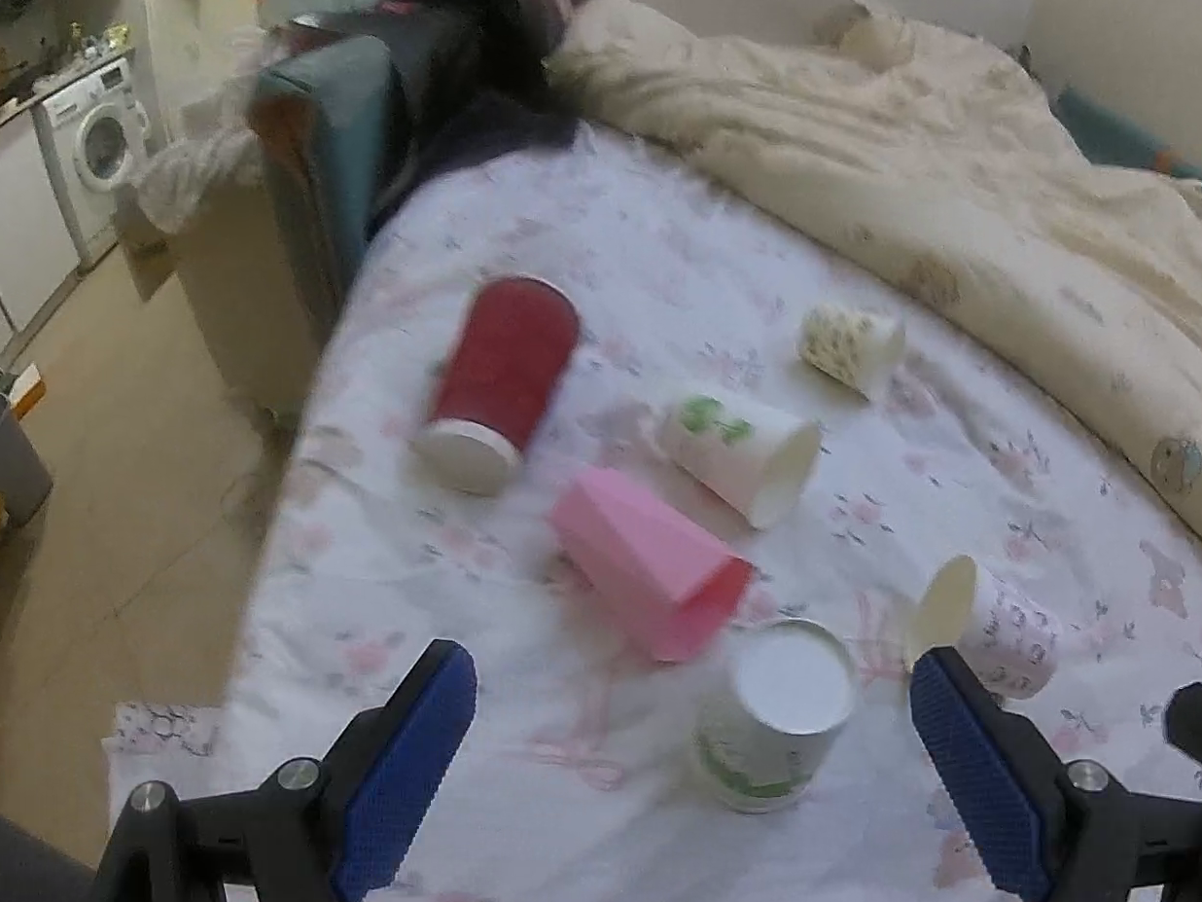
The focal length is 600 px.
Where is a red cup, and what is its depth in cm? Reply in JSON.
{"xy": [504, 380], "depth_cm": 33.8}
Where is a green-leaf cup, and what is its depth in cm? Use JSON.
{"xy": [742, 453], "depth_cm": 32.6}
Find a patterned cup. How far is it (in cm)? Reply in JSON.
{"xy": [854, 346], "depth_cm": 42.9}
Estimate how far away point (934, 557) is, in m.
0.364
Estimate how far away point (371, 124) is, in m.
0.433
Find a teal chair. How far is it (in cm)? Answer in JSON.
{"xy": [329, 127], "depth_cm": 36.6}
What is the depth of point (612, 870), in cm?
22.2
